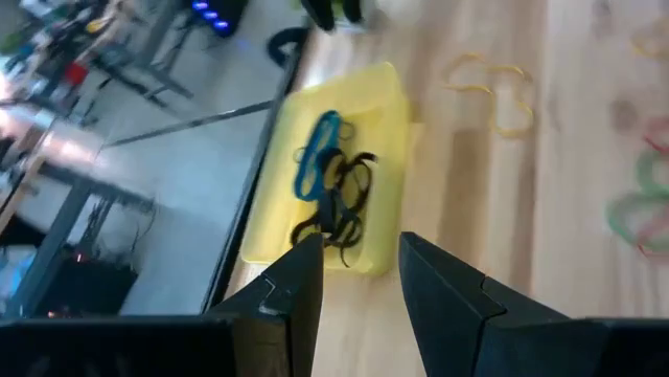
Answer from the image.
the surface at <351, 156> vs the surface at <597, 236> closest:
The surface at <597, 236>
range to the surface at <83, 254>:
2.65 m
farther from lens, the surface at <56, 89> or the surface at <21, 152>:
The surface at <56, 89>
